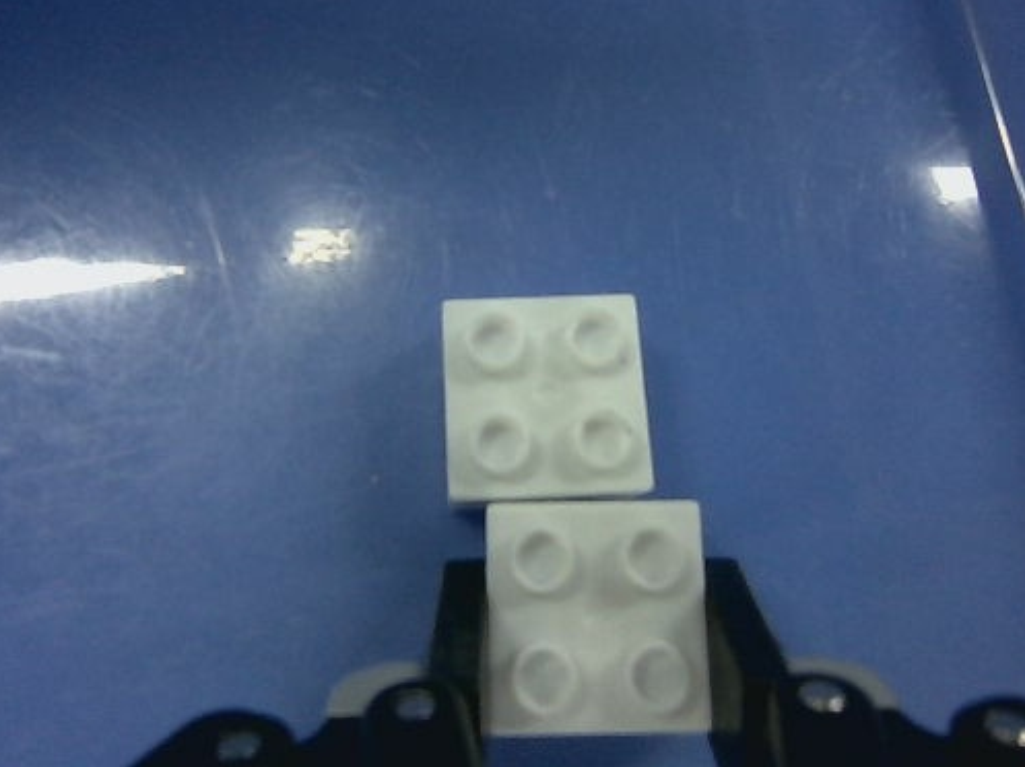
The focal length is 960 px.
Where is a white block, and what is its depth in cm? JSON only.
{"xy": [594, 650], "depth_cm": 14.0}
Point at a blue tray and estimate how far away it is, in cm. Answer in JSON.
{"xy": [275, 69], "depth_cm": 18.9}
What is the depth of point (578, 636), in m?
0.14
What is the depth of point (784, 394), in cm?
17.6
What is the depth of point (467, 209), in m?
0.18
